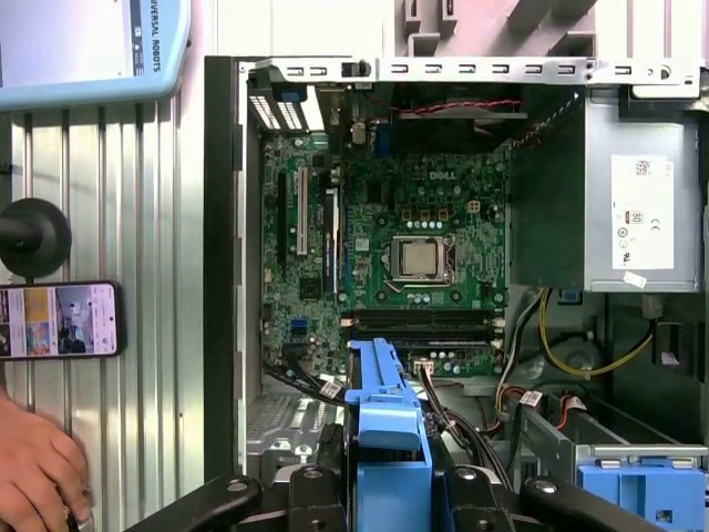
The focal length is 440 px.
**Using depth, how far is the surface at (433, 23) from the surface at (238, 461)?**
I get 0.440 m.

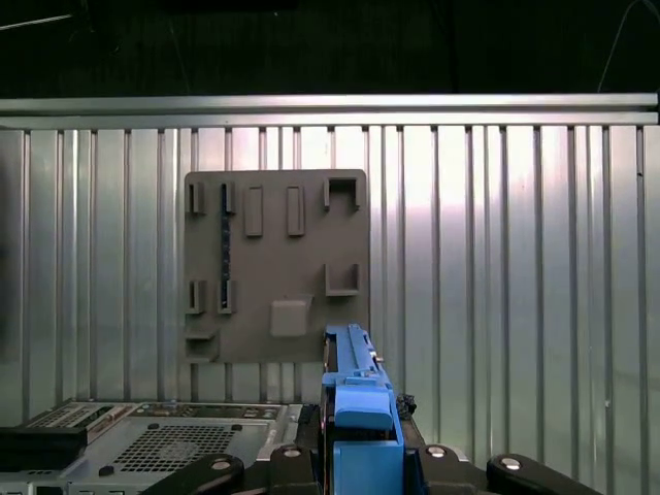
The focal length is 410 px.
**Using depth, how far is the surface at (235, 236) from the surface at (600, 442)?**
I get 0.479 m.

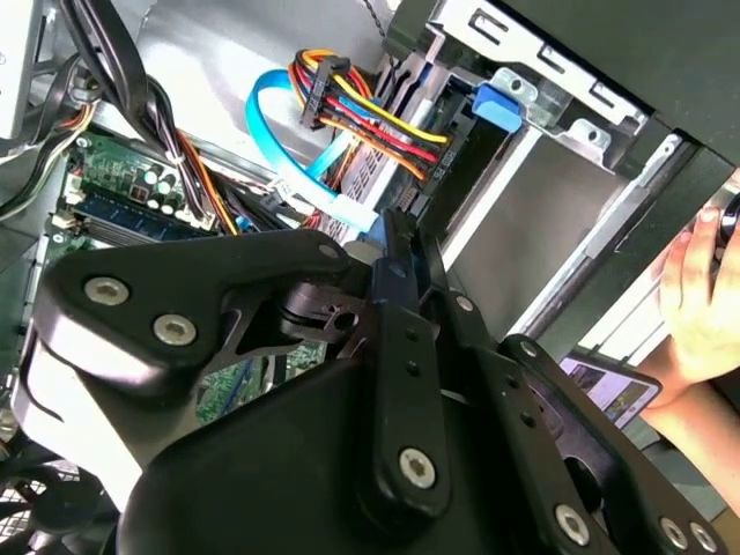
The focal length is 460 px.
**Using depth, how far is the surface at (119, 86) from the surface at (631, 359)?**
I get 0.475 m.

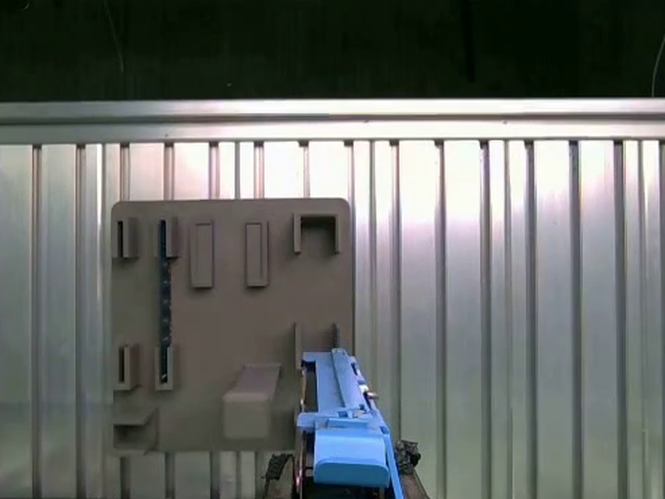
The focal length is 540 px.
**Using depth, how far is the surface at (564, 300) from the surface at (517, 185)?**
I get 0.109 m.

